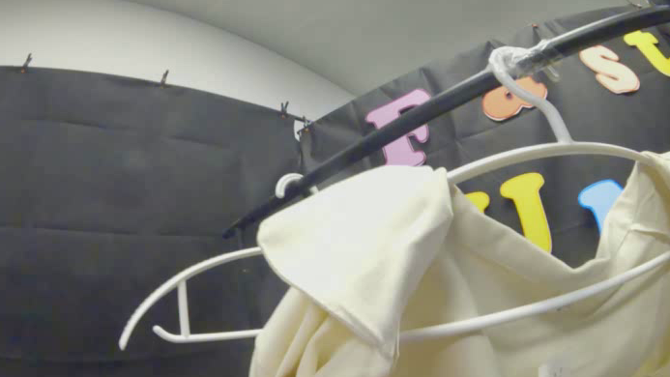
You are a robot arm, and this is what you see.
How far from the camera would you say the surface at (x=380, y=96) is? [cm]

132.5 cm

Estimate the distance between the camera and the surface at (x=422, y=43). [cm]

263.9 cm

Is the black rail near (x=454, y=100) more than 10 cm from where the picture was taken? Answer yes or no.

yes

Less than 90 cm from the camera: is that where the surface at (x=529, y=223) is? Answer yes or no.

yes

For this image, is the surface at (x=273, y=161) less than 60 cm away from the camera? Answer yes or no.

no

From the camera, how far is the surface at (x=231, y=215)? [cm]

98.4 cm

